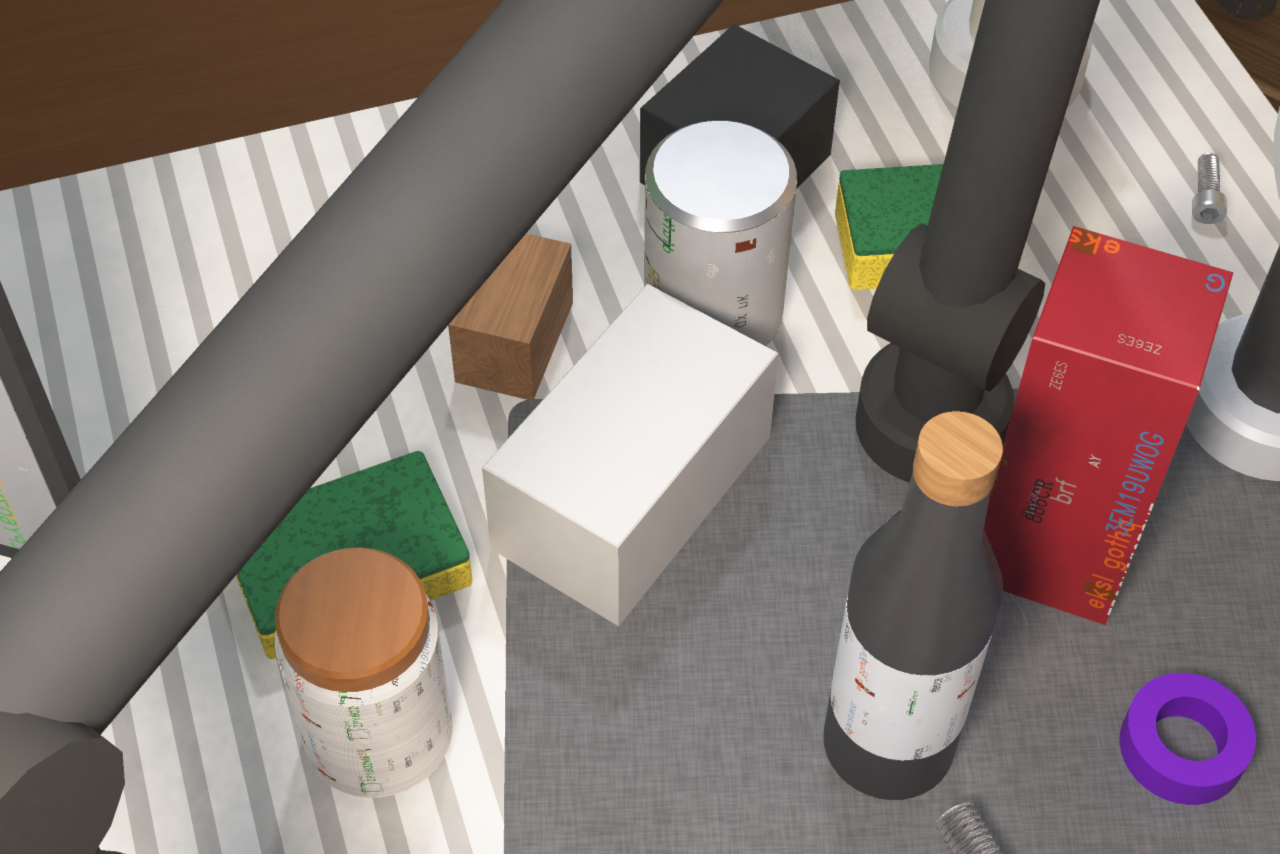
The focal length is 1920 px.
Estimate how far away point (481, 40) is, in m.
0.50
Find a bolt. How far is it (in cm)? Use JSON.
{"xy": [1209, 192], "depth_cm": 105.2}
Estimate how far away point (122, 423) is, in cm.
97.8
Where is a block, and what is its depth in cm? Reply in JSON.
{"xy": [514, 320], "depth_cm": 95.8}
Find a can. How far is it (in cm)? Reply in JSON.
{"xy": [721, 223], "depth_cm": 91.5}
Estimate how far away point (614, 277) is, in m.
1.04
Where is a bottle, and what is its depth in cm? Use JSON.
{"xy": [918, 619], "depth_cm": 74.0}
